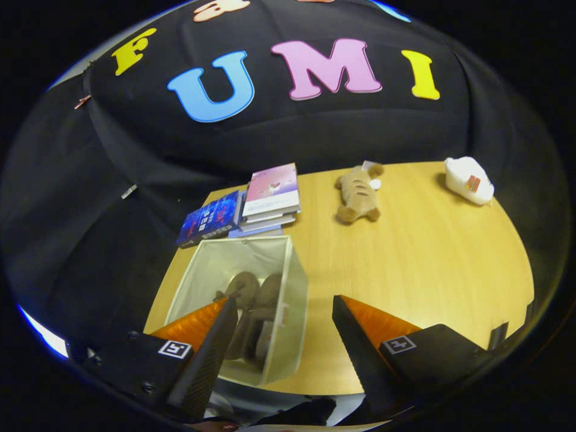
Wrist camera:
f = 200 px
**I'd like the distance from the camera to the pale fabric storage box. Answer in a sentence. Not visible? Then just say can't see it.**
Relative to the camera, the pale fabric storage box sits at a depth of 266 mm.

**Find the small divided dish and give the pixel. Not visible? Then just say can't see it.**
can't see it

